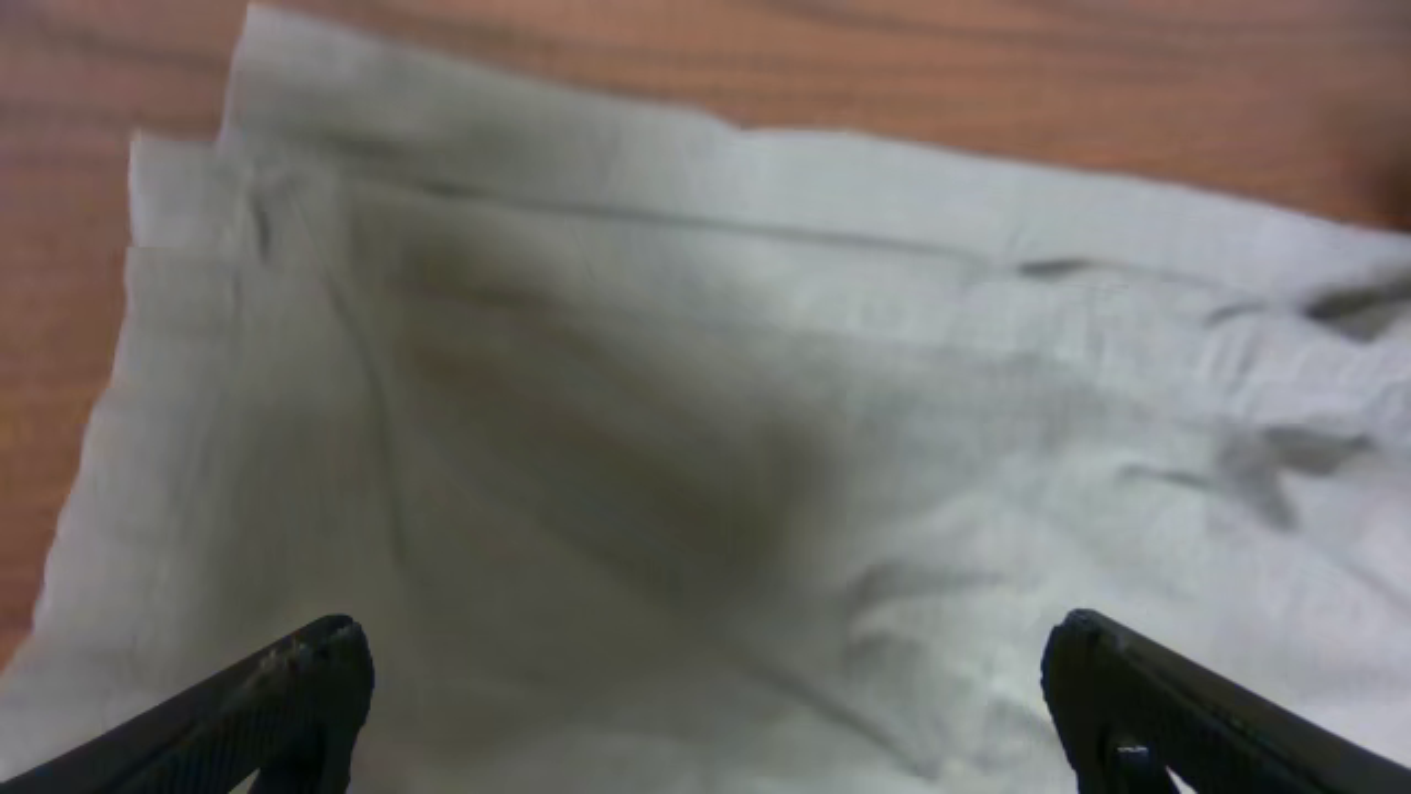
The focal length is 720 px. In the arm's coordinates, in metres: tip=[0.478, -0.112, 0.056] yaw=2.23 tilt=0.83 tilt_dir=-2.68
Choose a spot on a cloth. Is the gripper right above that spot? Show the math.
Cloth: at (673, 404)
Where the gripper would land: (642, 653)
Offset right in the image ≈ 0.005 m
Offset up in the image ≈ 0.056 m
Image right, in the arm's axes = (cos(yaw), sin(yaw)) = (cos(2.23), sin(2.23)) = (-0.612, 0.790)
Image up, in the arm's axes = (-sin(yaw), cos(yaw)) = (-0.790, -0.612)
Move = offset right · image right + offset up · image up = 0.005 · (-0.612, 0.790) + 0.056 · (-0.790, -0.612) = (-0.047, -0.030) m
New position = tip + move = (0.478, -0.112) + (-0.047, -0.030) = (0.431, -0.142) m
Length of the move = √((-0.047)² + (-0.030)²) = 0.056 m
Lined up (within 0.02 m)? 0.056 ≥ 0.02, so no
